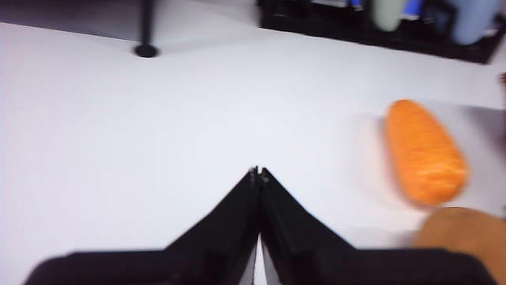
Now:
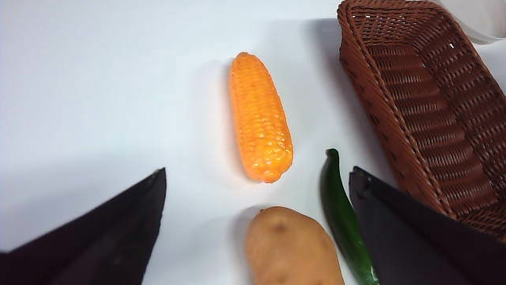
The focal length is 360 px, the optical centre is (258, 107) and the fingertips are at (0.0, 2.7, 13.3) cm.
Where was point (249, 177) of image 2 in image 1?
[413, 198]
